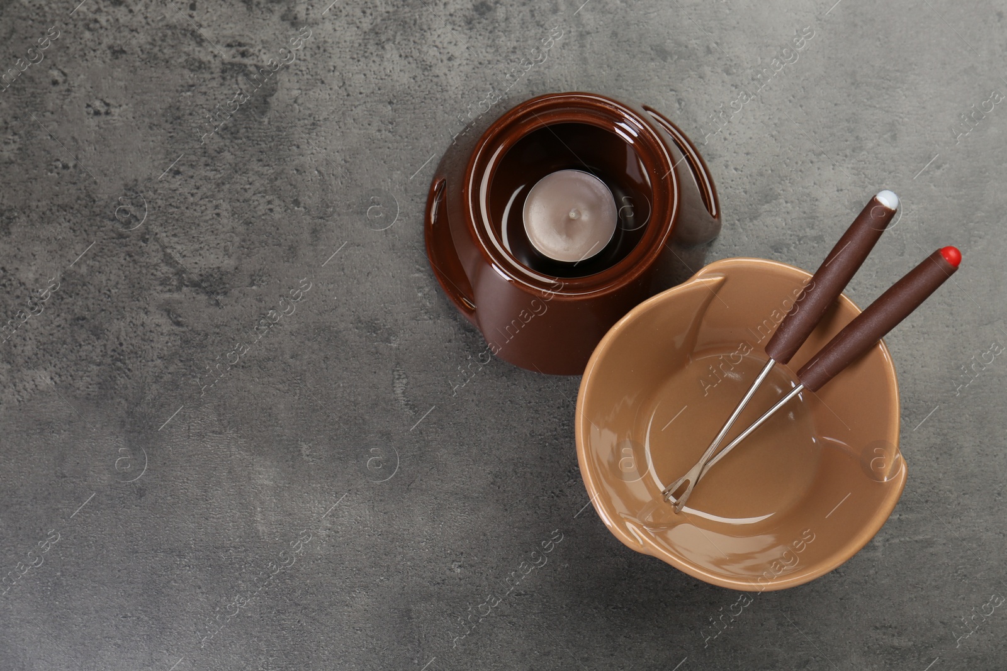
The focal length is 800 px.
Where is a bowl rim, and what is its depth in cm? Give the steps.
Pixel: (677, 558)
Endpoints: (598, 344), (861, 546)
Size in pixels = √((861 − 598)² + (546 − 344)²) = 332 px
True size ≈ 11.3 cm
Distance from the camera = focal length × true size ÷ size in pixels = 800 × 11.3 ÷ 332 = 27.2 cm
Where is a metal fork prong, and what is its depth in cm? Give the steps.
Pixel: (716, 442)
Endpoints: (674, 502), (773, 359)
Size in pixels = √((773 − 674)² + (502 − 359)²) = 174 px
True size ≈ 6.6 cm
Distance from the camera = focal length × true size ÷ size in pixels = 800 × 6.6 ÷ 174 = 30.3 cm
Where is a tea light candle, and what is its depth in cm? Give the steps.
Pixel: (570, 216)
Endpoints: (525, 226), (614, 205)
Size in pixels = √((614 − 525)² + (226 − 205)²) = 91 px
True size ≈ 3.7 cm
Distance from the camera = focal length × true size ÷ size in pixels = 800 × 3.7 ÷ 91 = 32.5 cm
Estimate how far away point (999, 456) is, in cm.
37.4
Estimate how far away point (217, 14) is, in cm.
39.2
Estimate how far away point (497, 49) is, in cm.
38.7
